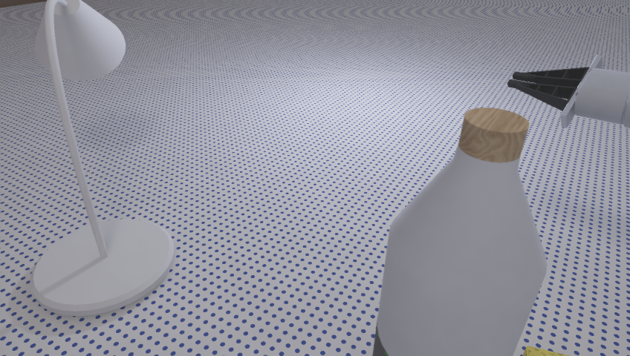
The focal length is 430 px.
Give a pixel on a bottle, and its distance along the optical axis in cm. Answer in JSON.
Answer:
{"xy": [464, 251], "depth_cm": 21.4}

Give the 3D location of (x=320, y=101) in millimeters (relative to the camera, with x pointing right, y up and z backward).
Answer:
(14, 188, -1057)

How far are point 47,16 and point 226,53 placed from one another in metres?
0.96

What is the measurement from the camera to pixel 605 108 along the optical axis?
455mm

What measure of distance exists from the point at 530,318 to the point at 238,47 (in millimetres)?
1255

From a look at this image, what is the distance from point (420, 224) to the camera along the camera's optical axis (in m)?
0.23

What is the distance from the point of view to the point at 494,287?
8.40 inches

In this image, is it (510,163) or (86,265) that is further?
(86,265)

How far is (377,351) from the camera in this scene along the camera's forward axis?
0.962 feet

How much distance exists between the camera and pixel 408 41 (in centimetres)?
157.7

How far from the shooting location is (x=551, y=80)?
51.2 cm

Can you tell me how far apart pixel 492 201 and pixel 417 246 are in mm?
45

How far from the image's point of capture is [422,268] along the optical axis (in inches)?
8.87

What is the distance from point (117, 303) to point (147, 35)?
134.8cm

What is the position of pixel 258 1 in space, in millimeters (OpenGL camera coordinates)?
(-298, 928, -2247)

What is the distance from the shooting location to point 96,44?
0.63 m

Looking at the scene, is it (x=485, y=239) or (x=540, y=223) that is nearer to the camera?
(x=485, y=239)

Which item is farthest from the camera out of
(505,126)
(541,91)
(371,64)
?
(371,64)
